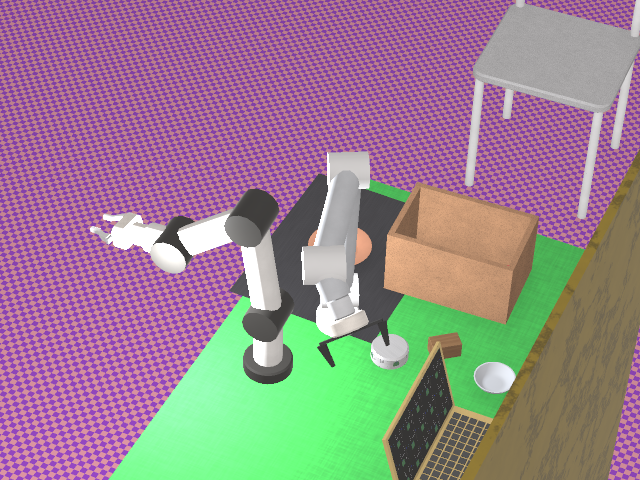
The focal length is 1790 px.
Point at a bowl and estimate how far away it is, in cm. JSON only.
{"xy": [494, 377], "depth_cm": 399.1}
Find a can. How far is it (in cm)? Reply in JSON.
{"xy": [391, 353], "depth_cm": 399.5}
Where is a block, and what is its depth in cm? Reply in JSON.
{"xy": [447, 345], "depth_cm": 401.0}
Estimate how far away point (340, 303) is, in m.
3.525
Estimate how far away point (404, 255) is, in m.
4.102
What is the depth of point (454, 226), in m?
4.244
